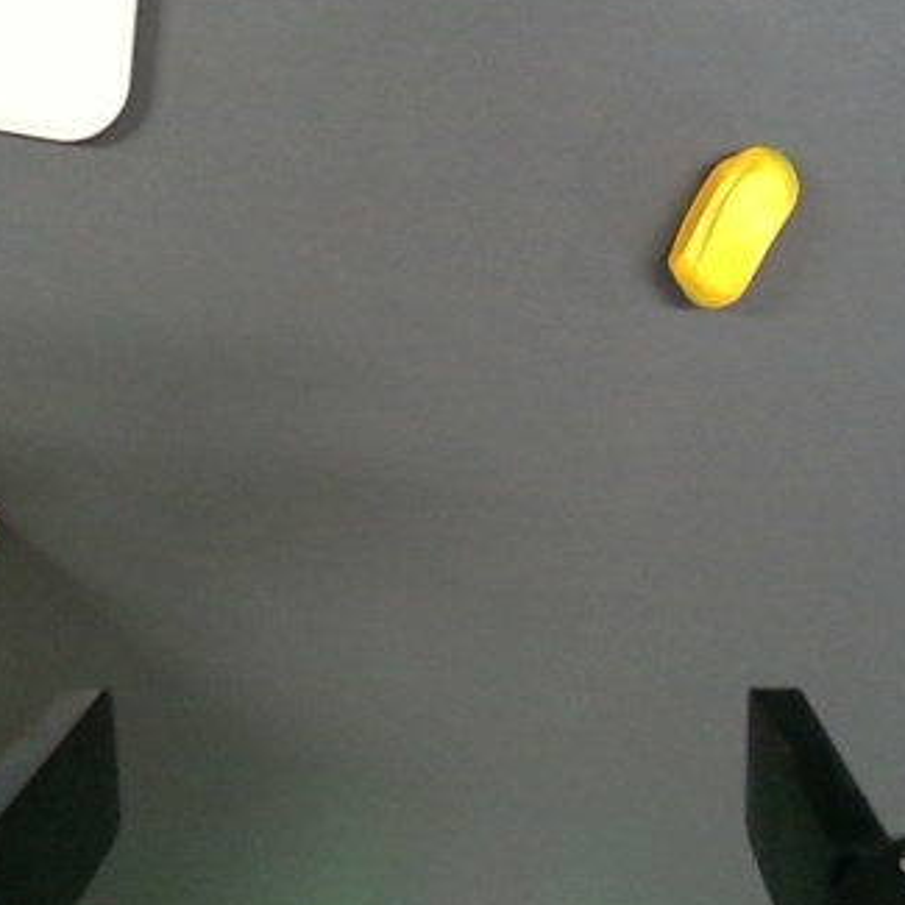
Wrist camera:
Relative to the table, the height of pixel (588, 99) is 0.0 centimeters.
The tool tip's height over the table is 41.3 centimeters.
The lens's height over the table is 55.1 centimeters.
